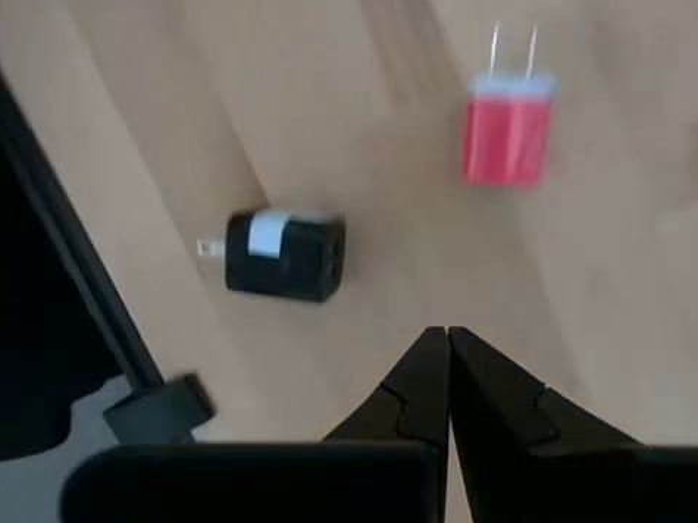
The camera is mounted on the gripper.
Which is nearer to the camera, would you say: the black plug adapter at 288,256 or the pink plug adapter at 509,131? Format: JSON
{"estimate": "pink plug adapter"}
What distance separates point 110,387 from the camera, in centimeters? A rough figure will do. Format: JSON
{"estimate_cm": 26}
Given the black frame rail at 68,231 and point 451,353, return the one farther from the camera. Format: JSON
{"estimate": "black frame rail at 68,231"}
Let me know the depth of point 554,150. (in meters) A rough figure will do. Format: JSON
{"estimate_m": 0.18}
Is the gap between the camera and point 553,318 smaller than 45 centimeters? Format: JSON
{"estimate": true}
